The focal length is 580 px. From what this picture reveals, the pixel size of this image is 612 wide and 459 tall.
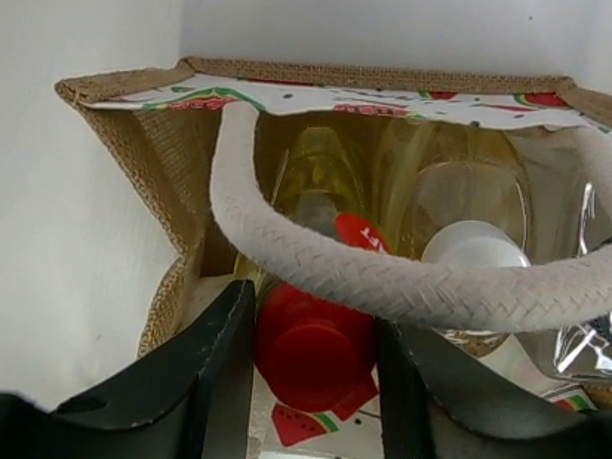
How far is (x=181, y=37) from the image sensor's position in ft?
1.07

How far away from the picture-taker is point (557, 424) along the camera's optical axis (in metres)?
0.06

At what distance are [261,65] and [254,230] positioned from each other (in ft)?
0.78

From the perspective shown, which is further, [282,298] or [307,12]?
[307,12]

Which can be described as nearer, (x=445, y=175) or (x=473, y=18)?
(x=445, y=175)

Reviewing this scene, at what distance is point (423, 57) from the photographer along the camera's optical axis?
322mm

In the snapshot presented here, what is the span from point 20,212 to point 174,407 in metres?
0.33

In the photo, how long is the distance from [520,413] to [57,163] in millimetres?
338

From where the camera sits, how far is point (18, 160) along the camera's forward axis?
35.1cm

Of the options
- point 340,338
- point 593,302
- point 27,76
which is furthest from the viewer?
point 27,76

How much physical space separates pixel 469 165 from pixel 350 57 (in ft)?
0.52

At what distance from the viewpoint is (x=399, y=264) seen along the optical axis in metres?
0.09

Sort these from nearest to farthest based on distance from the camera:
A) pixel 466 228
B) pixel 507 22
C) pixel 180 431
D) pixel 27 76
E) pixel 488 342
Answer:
1. pixel 180 431
2. pixel 466 228
3. pixel 488 342
4. pixel 507 22
5. pixel 27 76

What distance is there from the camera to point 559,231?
180 mm

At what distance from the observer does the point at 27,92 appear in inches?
13.42

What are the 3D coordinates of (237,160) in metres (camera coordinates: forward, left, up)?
(0.135, 0.016, 0.016)

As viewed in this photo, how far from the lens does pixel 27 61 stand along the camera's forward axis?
336 millimetres

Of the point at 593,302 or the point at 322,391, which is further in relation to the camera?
the point at 322,391

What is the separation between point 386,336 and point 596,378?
109mm

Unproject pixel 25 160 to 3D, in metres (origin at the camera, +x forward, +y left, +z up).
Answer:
(0.351, 0.171, 0.042)

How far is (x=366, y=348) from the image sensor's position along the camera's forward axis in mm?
130

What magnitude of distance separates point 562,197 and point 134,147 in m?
0.14

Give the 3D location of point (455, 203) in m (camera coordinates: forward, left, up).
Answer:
(0.183, -0.047, 0.008)
